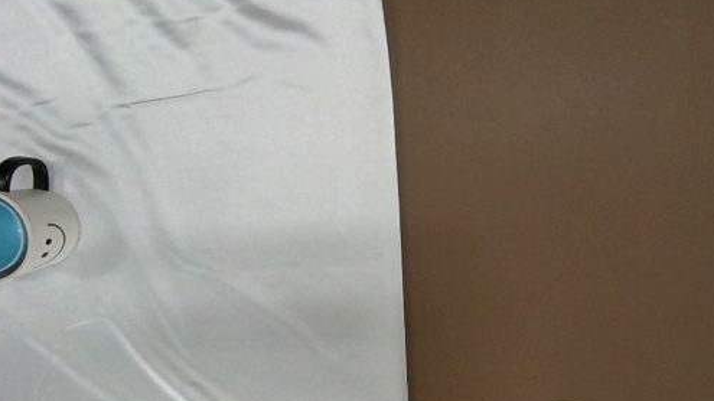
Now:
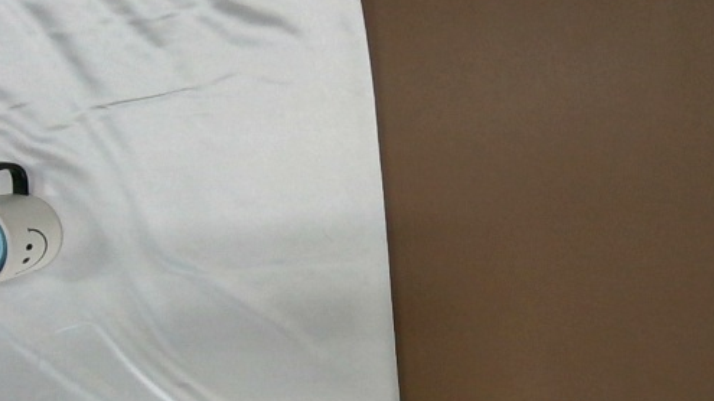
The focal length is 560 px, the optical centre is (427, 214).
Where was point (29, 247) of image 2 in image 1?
[48, 242]
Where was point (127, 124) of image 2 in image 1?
[148, 124]
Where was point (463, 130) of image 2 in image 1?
[479, 139]
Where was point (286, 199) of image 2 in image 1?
[302, 202]
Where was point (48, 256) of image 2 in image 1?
[65, 251]
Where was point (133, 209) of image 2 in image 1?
[151, 208]
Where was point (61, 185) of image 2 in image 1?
[80, 181]
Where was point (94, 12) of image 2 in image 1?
[120, 13]
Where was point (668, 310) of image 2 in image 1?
[676, 322]
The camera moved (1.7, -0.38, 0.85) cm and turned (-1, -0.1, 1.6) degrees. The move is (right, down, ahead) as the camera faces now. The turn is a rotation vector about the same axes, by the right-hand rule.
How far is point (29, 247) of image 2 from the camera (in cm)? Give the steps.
In image 1: (48, 242)
Lens distortion: small
Without the rotation = (48, 242) rotated by (1, 0.1, -1.6) degrees = (51, 243)
Parallax in x = 51 − 29 = 22 px
Pixels from centre = 51 − 427 = -376 px
Depth = (focal length × move right − pixels from centre × move ahead) ÷ parallax = (560 × 1.7 − (-376) × 0.85) ÷ 22 = (952 − (-319.6)) ÷ 22 = 1271.6 ÷ 22 = 57.8 cm
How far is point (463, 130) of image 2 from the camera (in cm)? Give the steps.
In image 1: (479, 139)
Lens distortion: small
Without the rotation = (479, 139) rotated by (1, 0.1, -1.6) degrees = (478, 128)
Parallax in x = 478 − 463 = 15 px
Pixels from centre = 478 − 427 = 51 px
Depth = (focal length × move right − pixels from centre × move ahead) ÷ parallax = (560 × 1.7 − 51 × 0.85) ÷ 15 = (952 − 43.35) ÷ 15 = 908.65 ÷ 15 = 60.6 cm
